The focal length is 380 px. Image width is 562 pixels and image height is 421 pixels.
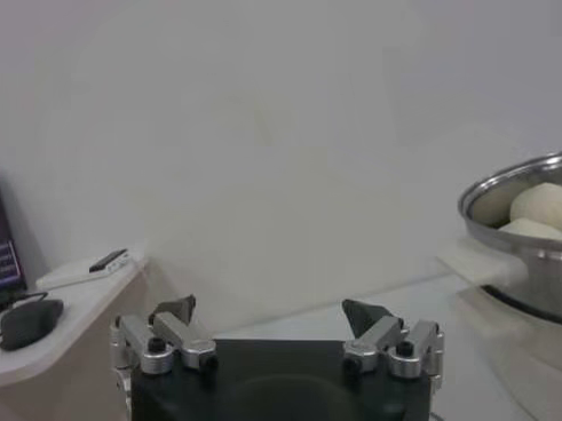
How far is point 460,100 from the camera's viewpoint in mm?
657

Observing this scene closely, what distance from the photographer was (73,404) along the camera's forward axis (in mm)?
809

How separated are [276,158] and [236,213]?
4.99 inches

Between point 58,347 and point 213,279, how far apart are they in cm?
32.9

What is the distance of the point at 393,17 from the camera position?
63.2 cm

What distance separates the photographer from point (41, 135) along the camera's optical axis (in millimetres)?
688

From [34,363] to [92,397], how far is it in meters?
0.487

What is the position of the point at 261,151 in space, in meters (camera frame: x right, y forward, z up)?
(-0.036, 0.682, 0.106)

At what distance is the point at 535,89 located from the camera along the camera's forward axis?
650mm

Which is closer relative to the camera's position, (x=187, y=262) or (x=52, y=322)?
(x=52, y=322)

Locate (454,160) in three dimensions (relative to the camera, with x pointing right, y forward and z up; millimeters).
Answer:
(303, 678, 87)

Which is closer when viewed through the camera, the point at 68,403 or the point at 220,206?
the point at 220,206

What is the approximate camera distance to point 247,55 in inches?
25.59

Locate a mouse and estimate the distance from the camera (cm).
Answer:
(32, 323), 45.8 cm

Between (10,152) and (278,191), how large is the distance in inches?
20.80

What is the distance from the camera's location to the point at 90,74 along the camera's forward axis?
2.175 feet

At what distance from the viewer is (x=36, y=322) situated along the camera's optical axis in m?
0.461

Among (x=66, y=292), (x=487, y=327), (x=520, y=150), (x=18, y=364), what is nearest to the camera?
(x=487, y=327)
